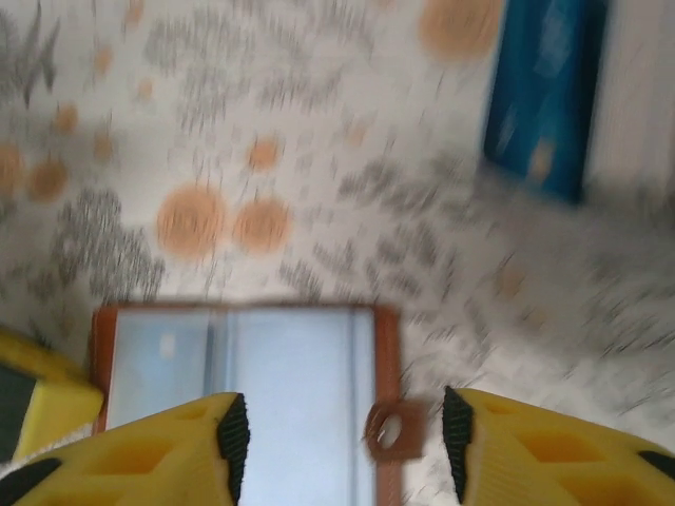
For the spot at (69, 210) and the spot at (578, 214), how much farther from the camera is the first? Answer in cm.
6.6 centimetres.

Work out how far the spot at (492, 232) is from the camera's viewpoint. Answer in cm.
18.2 centimetres.

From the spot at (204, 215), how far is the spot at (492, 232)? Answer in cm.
14.4 centimetres.

